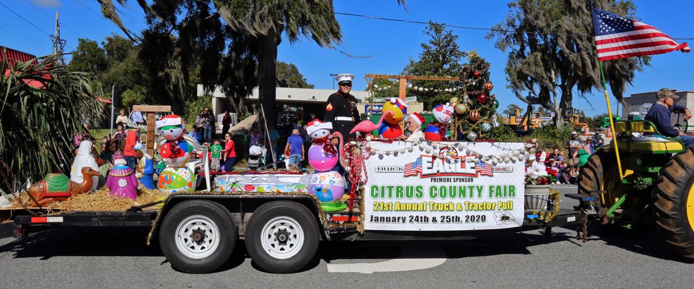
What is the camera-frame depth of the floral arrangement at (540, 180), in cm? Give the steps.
Edges: (525, 180), (555, 179)
Actual span across the view ≈ 36.0 cm
Span in pixels = √((555 - 525)² + (180 - 179)²) = 30 px
Focal length ≈ 480 px
Distance = focal length · actual span / span in pixels = 480 · 36.0 / 30 = 576.0 cm
